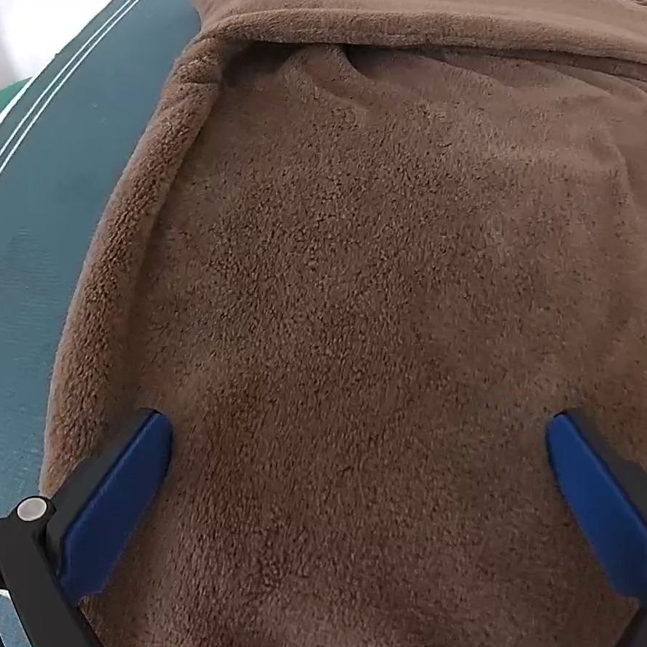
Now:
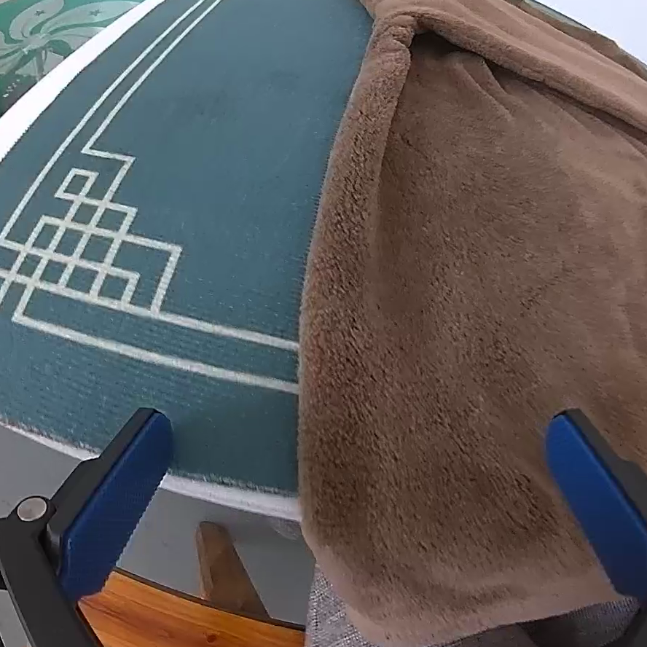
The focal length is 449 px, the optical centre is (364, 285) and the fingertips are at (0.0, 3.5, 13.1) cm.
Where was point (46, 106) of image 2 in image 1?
out of view
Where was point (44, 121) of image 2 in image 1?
out of view
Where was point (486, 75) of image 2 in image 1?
[337, 67]
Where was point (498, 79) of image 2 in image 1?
[360, 64]
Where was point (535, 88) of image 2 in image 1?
[426, 54]
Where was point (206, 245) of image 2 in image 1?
out of view
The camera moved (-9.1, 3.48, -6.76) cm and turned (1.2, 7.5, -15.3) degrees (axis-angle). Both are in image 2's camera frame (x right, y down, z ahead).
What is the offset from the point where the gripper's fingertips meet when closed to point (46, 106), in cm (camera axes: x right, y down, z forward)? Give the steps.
Same point in image 1: out of view, so can't triangulate
Depth by eye ≈ 16.6 cm
Right of the camera ≈ -15.6 cm
Down from the camera ≈ -8.8 cm
From the fingertips = (right, down, depth) - fingertips = (-15.6, -8.8, 16.6) - (0.0, 3.5, 13.1) = (-15.6, -12.3, 3.5) cm
Is that point where the fingertips would close? no
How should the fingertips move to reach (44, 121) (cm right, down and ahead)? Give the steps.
Same point in image 1: out of view, so can't triangulate
Depth by eye ≈ 16.1 cm
Right of the camera ≈ -15.1 cm
Down from the camera ≈ -7.8 cm
From the fingertips = (right, down, depth) - fingertips = (-15.1, -7.8, 16.1) - (0.0, 3.5, 13.1) = (-15.1, -11.3, 3.0) cm
Is that point where the fingertips would close? no
